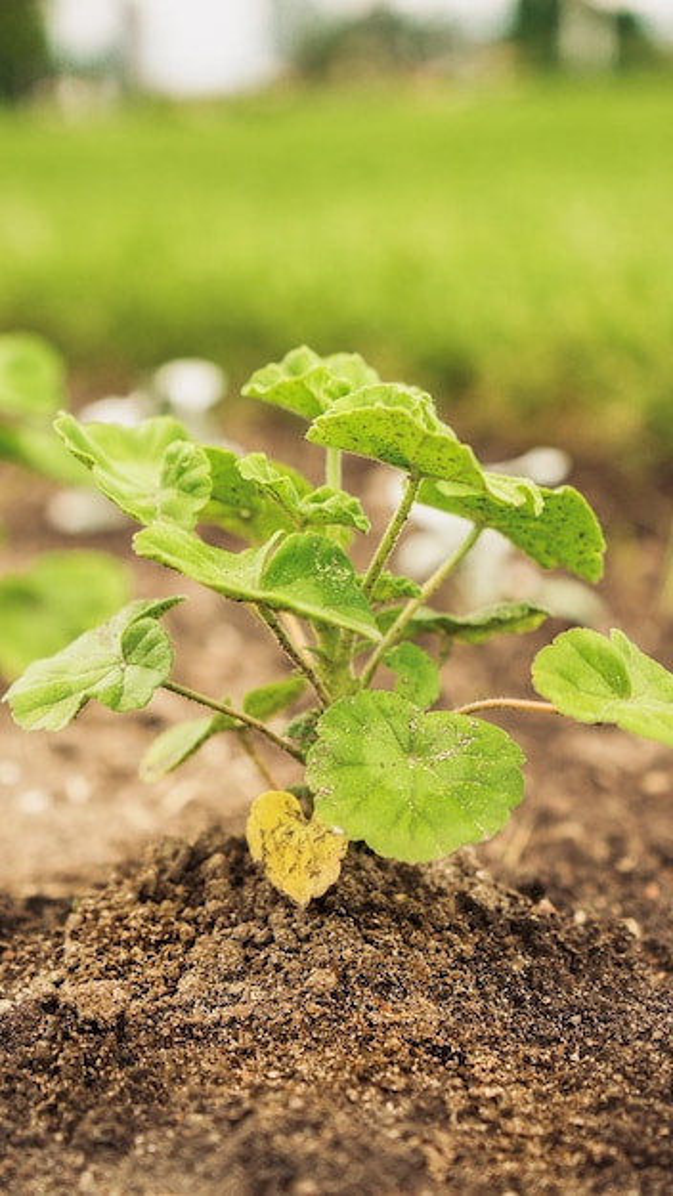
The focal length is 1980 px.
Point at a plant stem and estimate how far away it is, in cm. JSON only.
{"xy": [417, 604], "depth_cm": 53.5}
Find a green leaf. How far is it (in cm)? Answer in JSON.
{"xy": [268, 576], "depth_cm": 47.4}
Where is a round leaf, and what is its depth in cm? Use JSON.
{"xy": [412, 776], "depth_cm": 49.3}
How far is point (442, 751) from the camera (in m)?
0.500
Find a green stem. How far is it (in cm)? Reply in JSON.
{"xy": [381, 558], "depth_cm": 51.0}
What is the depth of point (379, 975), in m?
0.509
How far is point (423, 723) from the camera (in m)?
0.503
